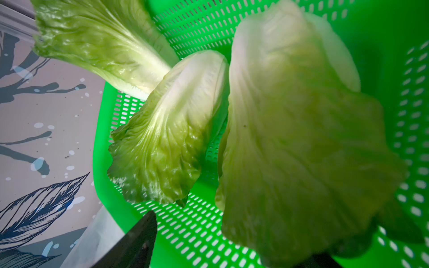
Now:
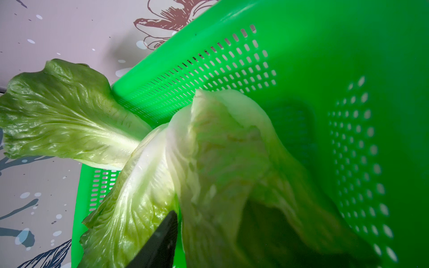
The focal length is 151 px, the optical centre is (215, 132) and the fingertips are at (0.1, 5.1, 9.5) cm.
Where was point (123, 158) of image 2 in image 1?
[151, 83]
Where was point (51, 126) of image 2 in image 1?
[85, 22]
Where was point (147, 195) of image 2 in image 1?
[183, 115]
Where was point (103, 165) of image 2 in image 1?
[129, 88]
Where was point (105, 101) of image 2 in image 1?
[140, 11]
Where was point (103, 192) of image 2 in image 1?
[123, 119]
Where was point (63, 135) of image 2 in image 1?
[96, 36]
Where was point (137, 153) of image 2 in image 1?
[173, 74]
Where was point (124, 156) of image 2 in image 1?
[152, 81]
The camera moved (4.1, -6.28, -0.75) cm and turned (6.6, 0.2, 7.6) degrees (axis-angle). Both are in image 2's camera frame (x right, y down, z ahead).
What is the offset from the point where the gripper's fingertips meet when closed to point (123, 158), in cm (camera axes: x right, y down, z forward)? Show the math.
Match in image 1: (151, 83)
Lens distortion: small, but non-square pixels can throw off triangulation
Depth by eye ≈ 22.1 cm
Right of the camera ≈ -13.5 cm
Down from the camera ≈ 3.5 cm
Offset = (right, down, depth) − fingertips = (-13.5, 3.5, 22.1) − (0.1, 5.1, 9.5) = (-13.6, -1.6, 12.6) cm
If I closed now, would that point be between the fingertips? no
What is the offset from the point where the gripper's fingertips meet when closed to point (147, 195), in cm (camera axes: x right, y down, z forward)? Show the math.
Match in image 1: (183, 115)
Lens distortion: small
Without the rotation = (183, 115) rotated by (-6.6, -0.2, -7.6) degrees = (182, 137)
Disparity in y = 137 − 195 = -58 px
Pixels from centre = 137 − 132 = 5 px
Depth = (focal length × move down − pixels from centre × move ahead) / disparity = (151 × (-6.28) − 5 × (-0.75)) / (-58) = (-948.28 − (-3.75)) / (-58) = -944.53 / (-58) = 16.3 cm
Right of the camera ≈ -7.4 cm
Down from the camera ≈ 6.4 cm
Offset = (right, down, depth) − fingertips = (-7.4, 6.4, 16.3) − (0.1, 5.1, 9.5) = (-7.5, 1.3, 6.8) cm
If I closed now, would that point be between the fingertips? no
